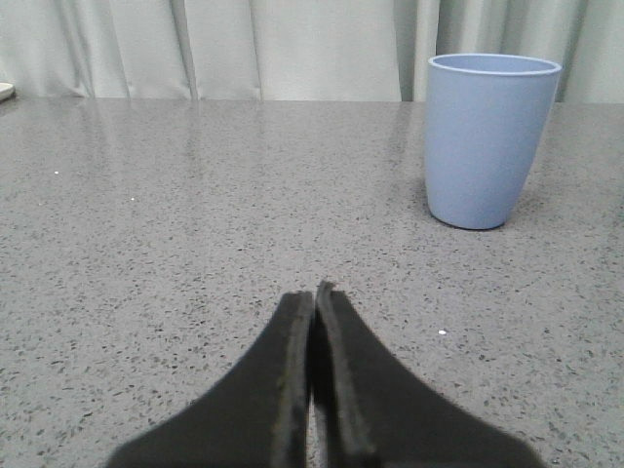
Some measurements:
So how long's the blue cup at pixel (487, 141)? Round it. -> 0.12 m
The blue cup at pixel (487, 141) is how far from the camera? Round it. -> 0.29 m
